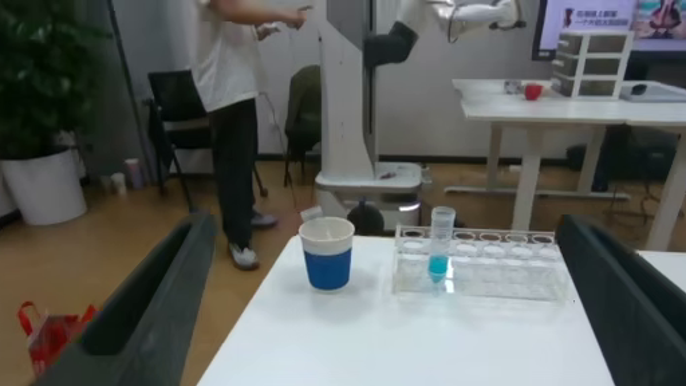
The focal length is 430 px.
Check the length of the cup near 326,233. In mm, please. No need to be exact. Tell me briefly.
About 105 millimeters, I think.
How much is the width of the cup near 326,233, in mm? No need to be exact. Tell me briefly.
About 62 millimeters, judging by the image.
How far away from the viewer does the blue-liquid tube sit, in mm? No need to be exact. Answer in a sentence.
The depth is 573 millimeters.
